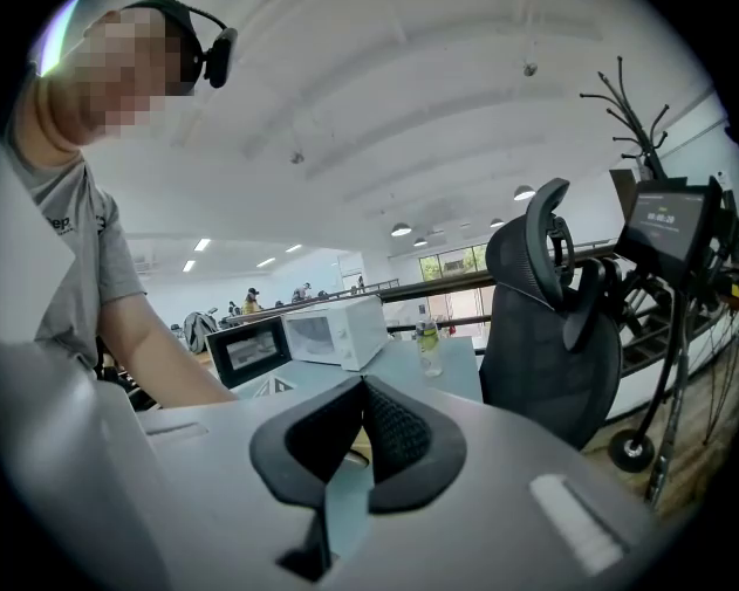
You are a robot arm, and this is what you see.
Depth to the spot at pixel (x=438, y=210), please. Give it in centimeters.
Around 585.0 centimeters.

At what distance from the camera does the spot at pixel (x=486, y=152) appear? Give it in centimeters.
Around 308.4 centimeters.

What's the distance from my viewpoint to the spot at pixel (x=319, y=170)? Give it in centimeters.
Around 331.5 centimeters.

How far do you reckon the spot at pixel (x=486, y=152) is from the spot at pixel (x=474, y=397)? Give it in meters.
Around 5.218 meters.

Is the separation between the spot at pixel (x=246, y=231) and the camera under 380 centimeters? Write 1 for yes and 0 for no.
1

